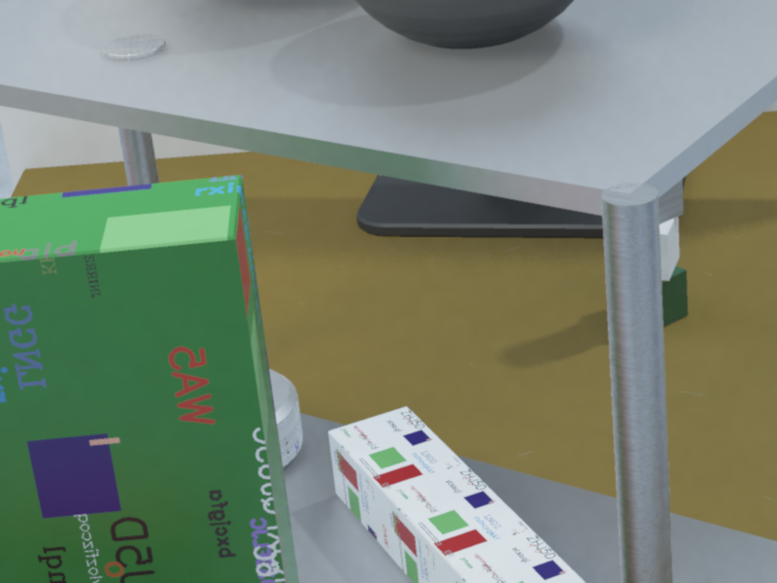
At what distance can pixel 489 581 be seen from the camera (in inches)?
34.93

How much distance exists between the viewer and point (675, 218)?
1.177 m

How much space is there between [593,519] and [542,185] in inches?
15.50

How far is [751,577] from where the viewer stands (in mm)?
937

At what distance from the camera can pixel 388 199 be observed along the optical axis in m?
1.375

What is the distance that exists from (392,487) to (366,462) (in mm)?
29

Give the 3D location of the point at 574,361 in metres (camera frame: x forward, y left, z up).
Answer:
(1.162, -0.110, -0.042)

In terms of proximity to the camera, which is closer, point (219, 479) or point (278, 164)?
point (219, 479)

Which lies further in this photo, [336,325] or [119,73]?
[336,325]

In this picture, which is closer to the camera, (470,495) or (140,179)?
(470,495)

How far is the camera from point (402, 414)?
1.029 meters

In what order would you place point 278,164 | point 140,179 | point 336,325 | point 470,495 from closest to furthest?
point 470,495, point 140,179, point 336,325, point 278,164

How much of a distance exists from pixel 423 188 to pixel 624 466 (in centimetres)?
74.5

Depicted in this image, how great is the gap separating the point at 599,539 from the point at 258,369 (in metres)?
0.362

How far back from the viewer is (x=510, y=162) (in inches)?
25.50

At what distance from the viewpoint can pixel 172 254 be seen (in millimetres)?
627

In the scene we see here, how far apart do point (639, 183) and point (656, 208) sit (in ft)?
0.044

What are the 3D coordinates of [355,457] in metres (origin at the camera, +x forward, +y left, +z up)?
(0.995, 0.016, -0.084)

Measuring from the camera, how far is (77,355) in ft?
2.106

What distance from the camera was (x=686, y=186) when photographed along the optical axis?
137.1cm

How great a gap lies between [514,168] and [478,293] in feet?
2.008

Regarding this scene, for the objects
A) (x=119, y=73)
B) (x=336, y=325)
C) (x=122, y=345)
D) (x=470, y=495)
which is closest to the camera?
(x=122, y=345)

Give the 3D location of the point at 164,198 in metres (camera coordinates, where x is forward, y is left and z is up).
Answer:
(0.658, 0.075, 0.031)
